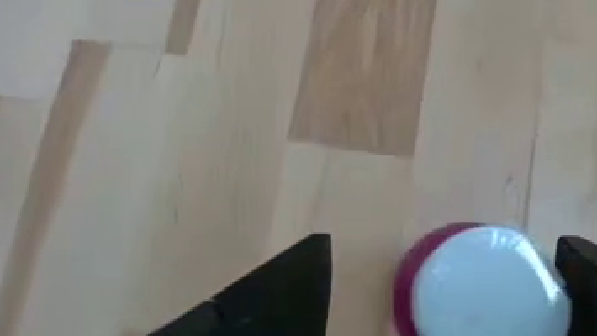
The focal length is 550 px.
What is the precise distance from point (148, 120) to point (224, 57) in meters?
0.036

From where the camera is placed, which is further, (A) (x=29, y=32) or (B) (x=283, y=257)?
(A) (x=29, y=32)

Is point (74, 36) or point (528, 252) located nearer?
point (528, 252)

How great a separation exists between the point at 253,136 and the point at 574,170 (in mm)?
118

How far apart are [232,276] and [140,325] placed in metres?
0.034

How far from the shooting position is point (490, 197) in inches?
7.38

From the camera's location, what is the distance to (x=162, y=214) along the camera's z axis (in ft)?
0.666

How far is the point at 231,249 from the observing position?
0.646 feet

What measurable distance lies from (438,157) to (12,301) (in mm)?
154

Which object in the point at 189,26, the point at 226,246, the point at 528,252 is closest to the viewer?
the point at 528,252

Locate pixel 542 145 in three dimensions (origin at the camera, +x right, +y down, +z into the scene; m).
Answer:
(0.089, -0.008, 0.188)

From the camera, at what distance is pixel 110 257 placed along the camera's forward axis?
0.202 meters

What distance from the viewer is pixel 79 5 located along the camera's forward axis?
8.88 inches

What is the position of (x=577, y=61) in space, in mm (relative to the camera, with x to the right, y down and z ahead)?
(106, -41, 193)

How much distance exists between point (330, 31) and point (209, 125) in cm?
5.7

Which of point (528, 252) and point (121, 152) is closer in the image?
point (528, 252)

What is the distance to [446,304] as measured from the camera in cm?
8.9

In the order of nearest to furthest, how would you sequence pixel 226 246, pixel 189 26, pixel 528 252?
pixel 528 252 → pixel 226 246 → pixel 189 26

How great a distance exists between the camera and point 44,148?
21.5 cm

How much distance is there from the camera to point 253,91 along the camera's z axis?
0.208 meters

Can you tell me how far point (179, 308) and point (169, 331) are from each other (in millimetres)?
130

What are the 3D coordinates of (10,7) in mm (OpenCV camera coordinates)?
(-108, -61, 229)

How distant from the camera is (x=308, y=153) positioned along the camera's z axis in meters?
0.200
